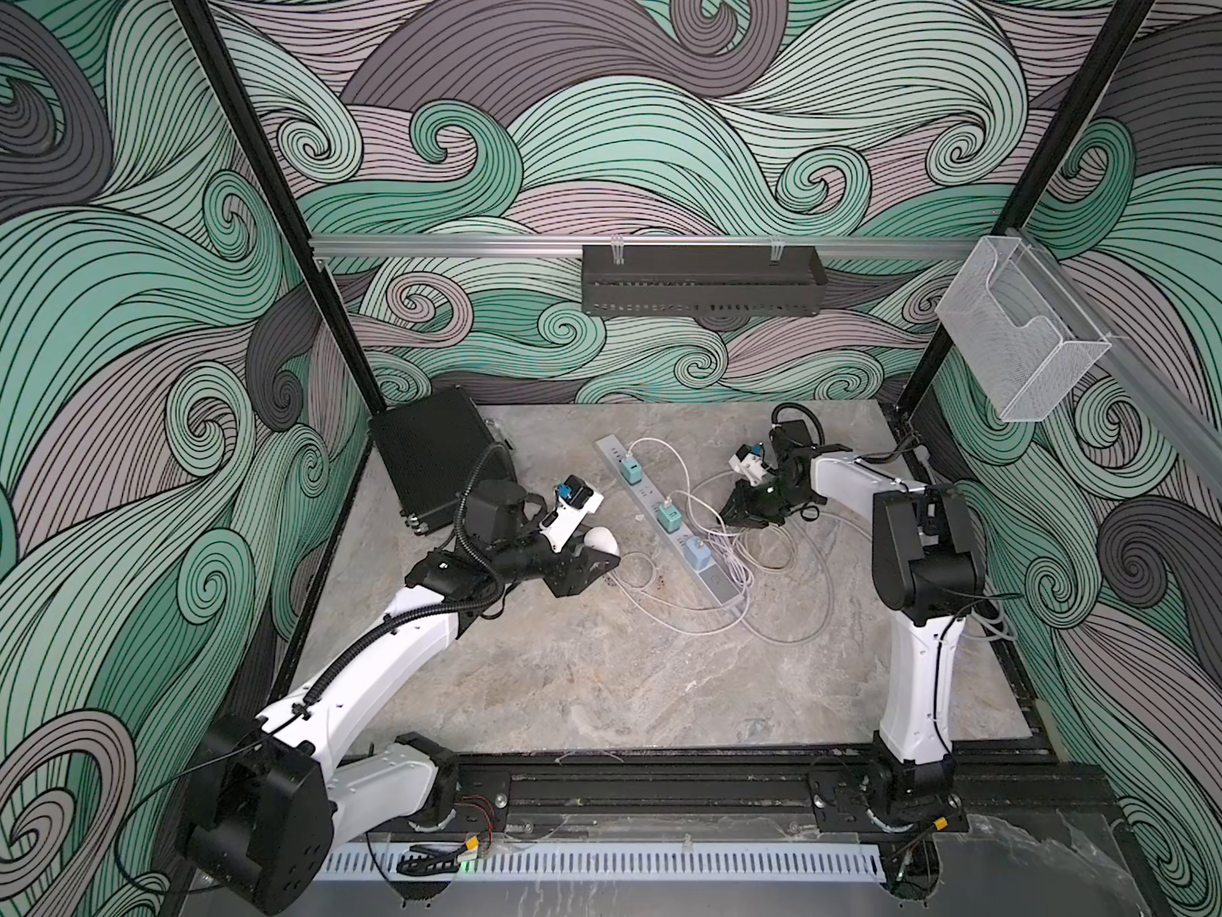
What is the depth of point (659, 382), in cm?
122.8
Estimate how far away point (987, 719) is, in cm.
82.2
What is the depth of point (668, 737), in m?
0.81
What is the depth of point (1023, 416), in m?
0.82
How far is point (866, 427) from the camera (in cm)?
121.1
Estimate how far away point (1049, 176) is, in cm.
86.3
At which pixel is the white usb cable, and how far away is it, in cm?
(747, 594), 91.9 cm
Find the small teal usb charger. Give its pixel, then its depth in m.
(632, 473), 1.035 m
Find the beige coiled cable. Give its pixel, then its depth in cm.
(740, 639), 89.9 cm
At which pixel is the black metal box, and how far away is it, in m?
(428, 435), 1.108 m
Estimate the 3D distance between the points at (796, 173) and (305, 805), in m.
1.00
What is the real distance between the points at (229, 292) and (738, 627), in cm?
92.0
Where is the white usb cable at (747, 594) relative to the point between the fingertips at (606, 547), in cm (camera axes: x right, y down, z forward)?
23.0, 10.1, 13.4
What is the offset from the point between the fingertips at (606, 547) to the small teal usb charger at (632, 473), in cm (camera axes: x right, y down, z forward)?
4.3, -9.6, 24.9
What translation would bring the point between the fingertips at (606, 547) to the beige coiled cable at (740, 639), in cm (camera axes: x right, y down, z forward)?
21.4, 16.9, 11.4
